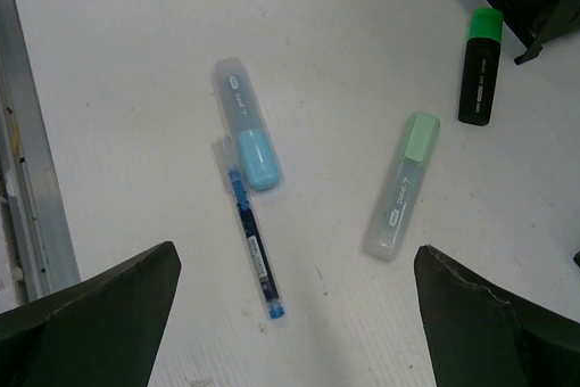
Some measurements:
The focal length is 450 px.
Prompt: For someone opposite the camera, to bring the light green highlighter at (386, 235) closer to the blue highlighter at (257, 154), should I say move it to your left or right?
A. left B. right
Response: B. right

Prompt: If the image were displayed upside down on a monitor, which of the blue highlighter at (257, 154) or the light green highlighter at (386, 235) would a viewer see further down the screen?
A. the blue highlighter B. the light green highlighter
Response: A. the blue highlighter

Prompt: Which side of the light green highlighter at (386, 235), right or left from the camera's view, is farther from the blue highlighter at (257, 154) for a hand to reach in?
A. left B. right
Response: B. right

